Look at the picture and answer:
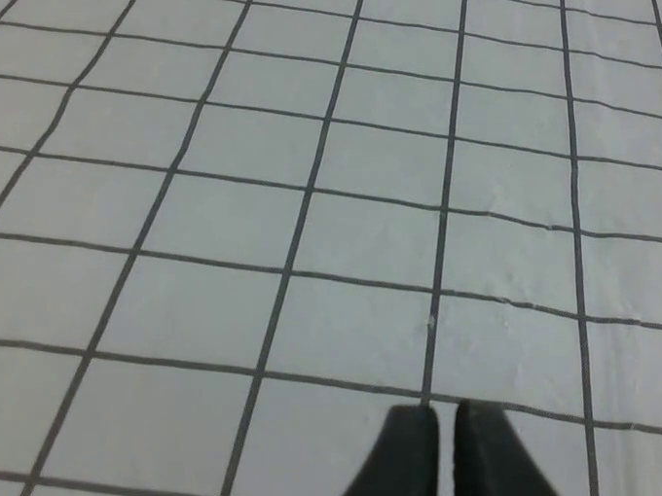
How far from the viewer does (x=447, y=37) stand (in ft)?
1.260

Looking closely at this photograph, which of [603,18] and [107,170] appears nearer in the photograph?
[107,170]

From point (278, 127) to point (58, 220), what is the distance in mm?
86

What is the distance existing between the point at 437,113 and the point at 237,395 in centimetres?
15.1

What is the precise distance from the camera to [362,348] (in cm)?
26.0

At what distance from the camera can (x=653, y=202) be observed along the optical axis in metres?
0.314

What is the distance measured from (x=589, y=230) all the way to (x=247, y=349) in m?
0.127

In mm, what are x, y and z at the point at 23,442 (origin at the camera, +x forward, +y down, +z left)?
(234, 50, 78)

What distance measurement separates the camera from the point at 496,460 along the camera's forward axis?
0.314 feet

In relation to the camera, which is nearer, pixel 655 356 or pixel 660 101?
pixel 655 356

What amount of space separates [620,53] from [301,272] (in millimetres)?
198

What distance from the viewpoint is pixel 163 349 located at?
0.843 ft

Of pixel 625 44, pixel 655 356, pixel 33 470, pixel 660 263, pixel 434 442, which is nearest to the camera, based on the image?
pixel 434 442

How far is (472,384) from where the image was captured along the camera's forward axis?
25.3 centimetres

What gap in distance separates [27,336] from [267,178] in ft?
0.315

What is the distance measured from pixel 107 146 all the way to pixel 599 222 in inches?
6.91

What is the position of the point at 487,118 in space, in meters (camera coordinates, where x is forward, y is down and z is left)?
(0.344, -0.052, -0.062)

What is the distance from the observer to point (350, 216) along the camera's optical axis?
30.0 centimetres

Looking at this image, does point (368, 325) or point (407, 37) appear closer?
point (368, 325)

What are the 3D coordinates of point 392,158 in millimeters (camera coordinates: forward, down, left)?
(323, -33, -23)

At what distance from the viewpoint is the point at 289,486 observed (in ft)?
0.749

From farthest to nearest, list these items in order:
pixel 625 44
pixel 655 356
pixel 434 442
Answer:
pixel 625 44 → pixel 655 356 → pixel 434 442

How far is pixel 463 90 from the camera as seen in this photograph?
0.356m
